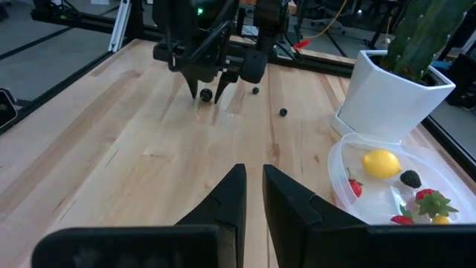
To fit around the lemon near (382,167), the fingers should spread 50 millimetres.
From the viewpoint of this photo, the larger dark berry near (409,177) is 358 millimetres away.
